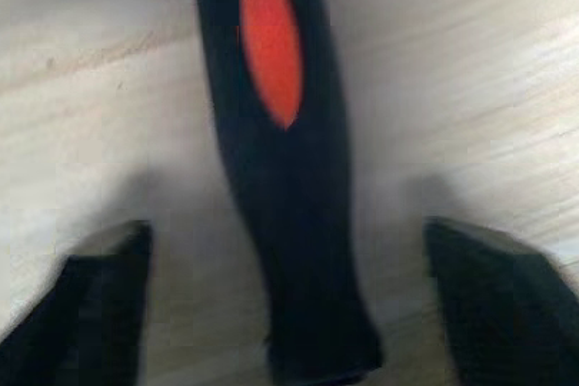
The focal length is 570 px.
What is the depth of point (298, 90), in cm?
10.2
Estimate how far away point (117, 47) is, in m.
0.124
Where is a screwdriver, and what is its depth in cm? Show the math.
Location: (265, 29)
Endpoints: (246, 227), (349, 210)
Size in pixels = √((349 − 246)² + (227 − 210)²) = 104 px
True size ≈ 1.9 cm
Depth = focal length × true size ÷ size in pixels = 570 × 1.9 ÷ 104 = 10.4 cm
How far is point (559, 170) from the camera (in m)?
0.114
